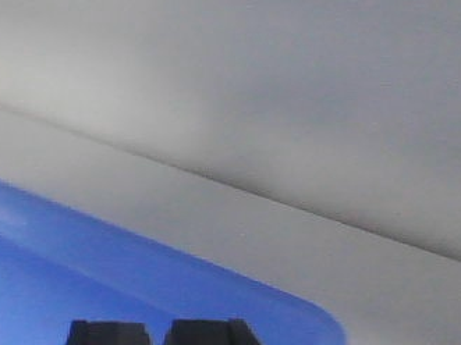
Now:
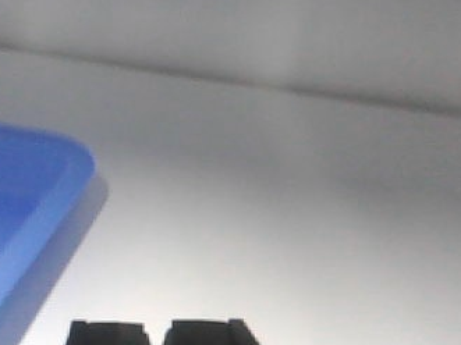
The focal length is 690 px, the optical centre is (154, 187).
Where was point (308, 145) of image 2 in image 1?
out of view
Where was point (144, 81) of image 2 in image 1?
[386, 249]
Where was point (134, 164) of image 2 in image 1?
[376, 342]
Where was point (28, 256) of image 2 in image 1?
out of view
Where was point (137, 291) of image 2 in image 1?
out of view
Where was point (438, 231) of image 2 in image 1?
out of view
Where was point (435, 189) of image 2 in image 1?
out of view
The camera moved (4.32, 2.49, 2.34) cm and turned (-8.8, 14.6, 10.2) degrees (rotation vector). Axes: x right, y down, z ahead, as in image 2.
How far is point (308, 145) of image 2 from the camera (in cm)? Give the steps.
Match in image 1: out of view, so can't triangulate
Depth by eye ≈ 44.1 cm
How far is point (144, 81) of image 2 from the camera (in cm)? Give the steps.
Match in image 1: (386, 249)
Lens distortion: small
Corrected for the turn = (386, 249) rotated by (8.8, -14.6, -10.2) degrees = (200, 118)
Shift in x = 200 - 144 = 56 px
Pixels from centre = 200 - 154 = 46 px
Depth = (focal length * move right - pixels from centre * move ahead) / shift = (690 * 4.32 - 46 * 2.34) / 56 = (2980.8 - 107.64) / 56 = 2873.16 / 56 = 51.3 cm
